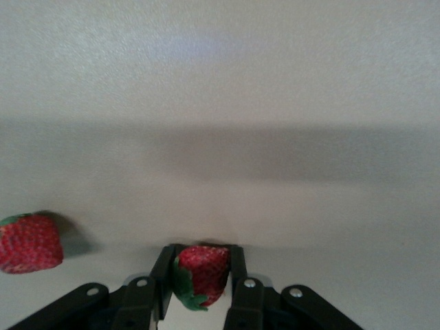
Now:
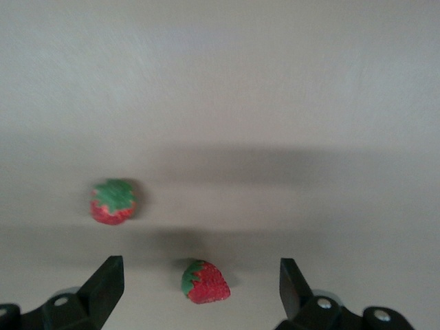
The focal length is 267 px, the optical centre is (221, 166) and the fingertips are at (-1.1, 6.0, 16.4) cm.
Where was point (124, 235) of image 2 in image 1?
out of view
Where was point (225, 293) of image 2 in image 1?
[49, 258]
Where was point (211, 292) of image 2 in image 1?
[15, 256]
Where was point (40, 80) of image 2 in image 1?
out of view
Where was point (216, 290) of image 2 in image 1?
[22, 253]
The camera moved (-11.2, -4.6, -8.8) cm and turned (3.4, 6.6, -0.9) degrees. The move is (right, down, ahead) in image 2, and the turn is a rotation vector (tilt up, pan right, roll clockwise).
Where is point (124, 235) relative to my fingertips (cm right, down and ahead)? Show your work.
Same point in image 1: out of view, so can't triangulate
Depth by eye ~ 21.9 cm
Right of the camera = (x - centre x) * depth / focal length = (124 - 221) * 21.9 / 267 = -8.0 cm
Down from the camera = (y - centre y) * depth / focal length = (235 - 166) * 21.9 / 267 = 5.7 cm
Offset = (right, down, depth) - fingertips = (-8.0, 5.7, 21.9) - (-1.1, 6.0, 16.4) = (-6.9, -0.3, 5.5) cm
Between the fingers? no
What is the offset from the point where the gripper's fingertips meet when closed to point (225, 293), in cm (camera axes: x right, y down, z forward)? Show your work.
Same point in image 1: (49, 258)
Lens distortion: small
With the camera's turn undone = (49, 258) rotated by (-3.4, -6.6, 0.9) degrees = (-5, 282)
Shift in x = -5 - 225 = -230 px
Pixels from centre = -5 - 221 = -226 px
Depth = (focal length * move right - pixels from centre * move ahead) / shift = (267 * (-11.2) - (-226) * (-8.8)) / (-230) = (-2990.4 - 1988.8) / (-230) = -4979.2 / (-230) = 21.6 cm
Right of the camera = (x - centre x) * depth / focal length = (225 - 221) * 21.6 / 267 = 0.3 cm
Down from the camera = (y - centre y) * depth / focal length = (293 - 166) * 21.6 / 267 = 10.3 cm
Offset = (right, down, depth) - fingertips = (0.3, 10.3, 21.6) - (-1.1, 6.0, 16.4) = (1.4, 4.3, 5.2) cm
Between the fingers? no
